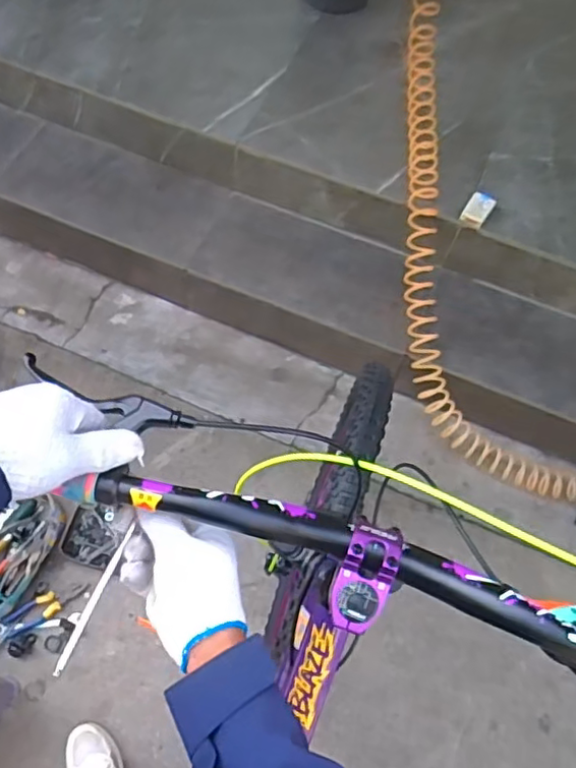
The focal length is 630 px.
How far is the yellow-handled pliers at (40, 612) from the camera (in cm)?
138.9
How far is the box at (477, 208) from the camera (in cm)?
151.9
